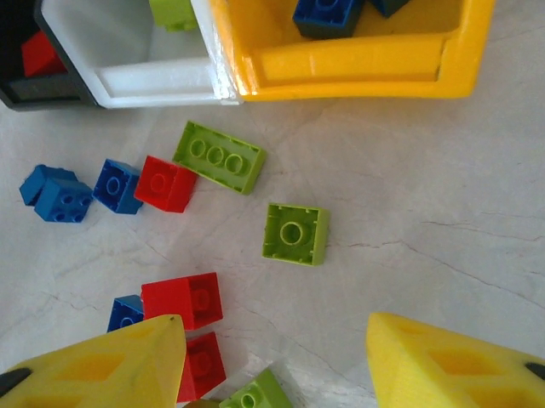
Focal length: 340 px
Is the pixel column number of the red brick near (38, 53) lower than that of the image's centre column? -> Yes.
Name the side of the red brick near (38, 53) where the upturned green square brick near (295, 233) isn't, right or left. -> Left.
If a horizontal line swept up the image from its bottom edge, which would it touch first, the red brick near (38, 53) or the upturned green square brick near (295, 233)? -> The upturned green square brick.
